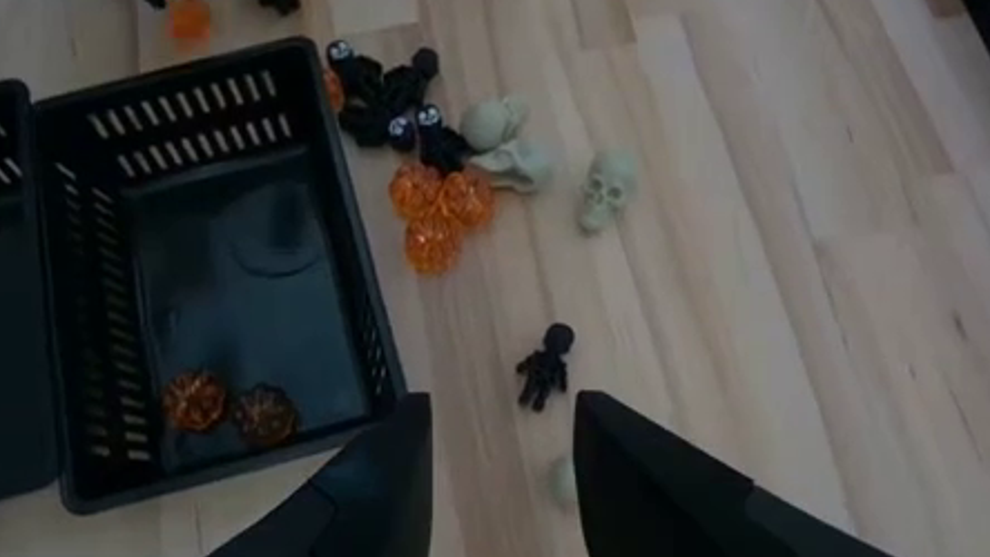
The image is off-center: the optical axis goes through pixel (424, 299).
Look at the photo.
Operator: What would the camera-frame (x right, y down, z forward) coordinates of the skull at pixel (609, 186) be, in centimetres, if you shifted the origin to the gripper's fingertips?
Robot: (6.4, -6.6, 19.2)
